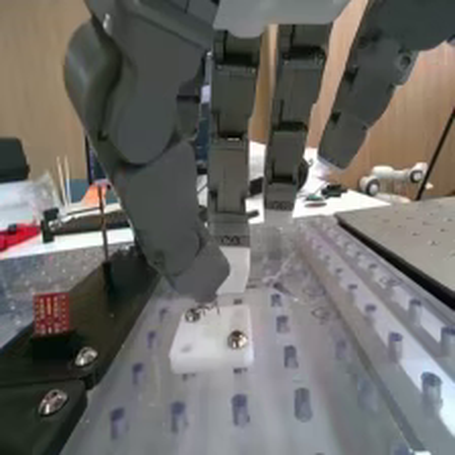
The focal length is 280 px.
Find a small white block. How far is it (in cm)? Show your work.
Location: (202, 344)
Edge pixels: (174, 343), (251, 334)
Size in pixels = sqrt((251 - 174)^2 + (343 - 334)^2) = 78 px
Actual size ≈ 3.8 cm
Distance from the camera = focal length * actual size / size in pixels = 280 * 3.8 / 78 = 13.6 cm
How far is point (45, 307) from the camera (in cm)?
15.2
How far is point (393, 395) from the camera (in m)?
0.105
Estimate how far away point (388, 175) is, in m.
2.301
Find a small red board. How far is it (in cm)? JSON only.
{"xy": [51, 309], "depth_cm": 15.1}
